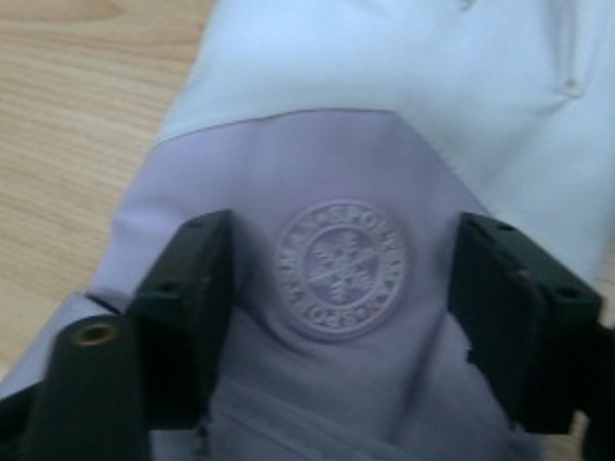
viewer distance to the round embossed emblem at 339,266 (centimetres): 9.9
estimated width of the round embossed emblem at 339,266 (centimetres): 2.7
